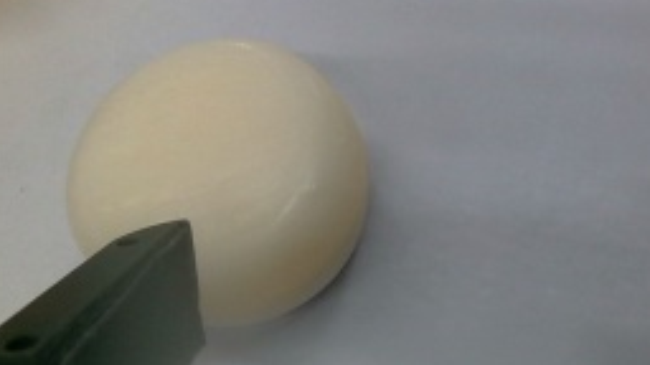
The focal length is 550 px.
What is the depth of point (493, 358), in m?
0.13
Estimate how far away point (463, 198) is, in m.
0.15
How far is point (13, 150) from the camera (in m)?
0.17
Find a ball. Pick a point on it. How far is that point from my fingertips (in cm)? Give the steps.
Where the fingertips would meet: pixel (446, 237), depth: about 11.2 cm
Ball: pixel (219, 178), depth: about 11.6 cm
Forward = object depth - fingertip depth = 11.6 - 11.2 = 0.4 cm
Right of the fingertips: about -4.7 cm
Down from the fingertips: about -1.2 cm
Total distance = sqrt(forward^2 + right^2 + down^2) = sqrt(0.4^2 + (-4.7)^2 + (-1.2)^2) = 4.9 cm
